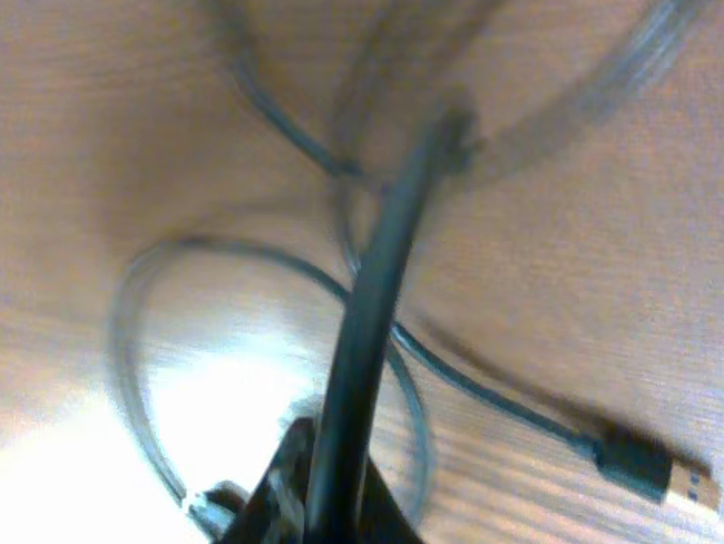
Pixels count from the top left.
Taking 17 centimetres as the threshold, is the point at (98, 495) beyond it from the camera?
Yes.
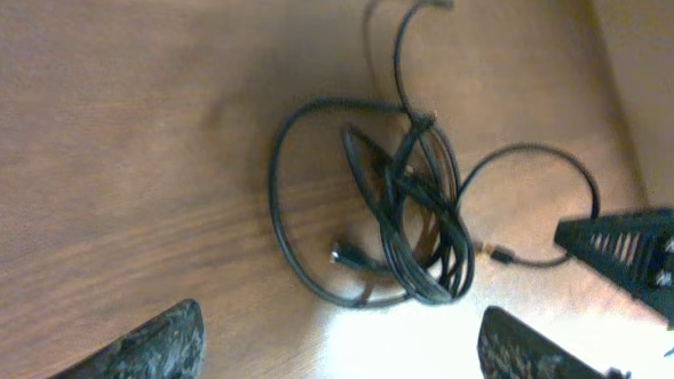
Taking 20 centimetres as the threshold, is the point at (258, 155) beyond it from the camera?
Yes.
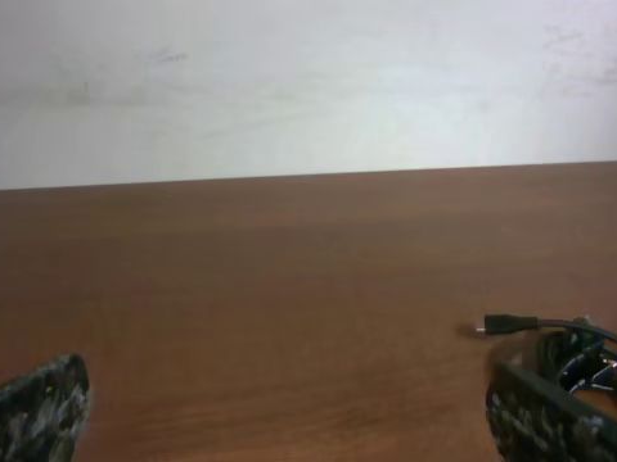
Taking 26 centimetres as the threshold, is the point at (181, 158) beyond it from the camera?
Yes.
